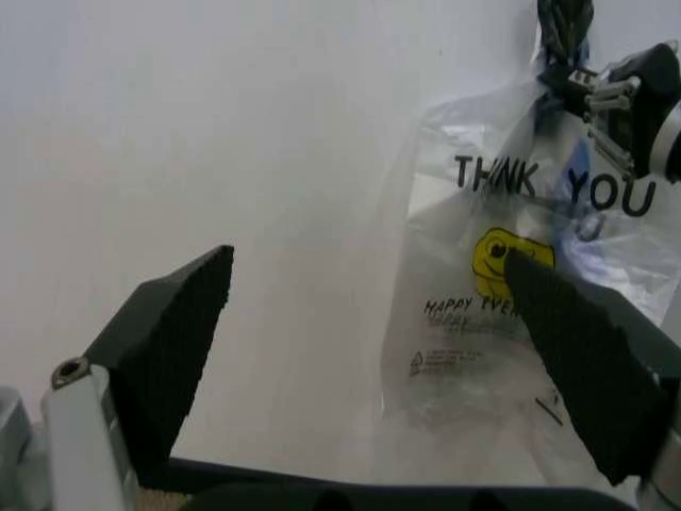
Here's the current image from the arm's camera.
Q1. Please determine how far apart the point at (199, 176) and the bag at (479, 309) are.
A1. 0.373 meters

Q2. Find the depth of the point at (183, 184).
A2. 0.452 meters

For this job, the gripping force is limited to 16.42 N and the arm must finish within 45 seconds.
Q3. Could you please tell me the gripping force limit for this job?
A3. 16.42 N

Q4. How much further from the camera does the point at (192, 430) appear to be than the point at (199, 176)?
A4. 0.087 meters

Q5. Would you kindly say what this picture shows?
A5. A clear plastic bag with printed writing lies on a white surface, with two black gripper fingers in the foreground.

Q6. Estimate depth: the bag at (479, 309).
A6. 0.411 meters

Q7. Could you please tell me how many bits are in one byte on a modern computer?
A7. Eight bits

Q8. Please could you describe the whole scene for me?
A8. A see-through plastic bag printed with "THANK YOU" and a yellow smiling face lies on the right side of a pale surface. Two black, wedge-shaped gripper fingers reach in from the lower left and lower right. At the upper right, a dark mechanical device is at the gathered top of the bag, and the left side of the surface is mostly empty.

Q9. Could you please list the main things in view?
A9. Plastic bag, white surface, black gripper fingers, another mechanical device

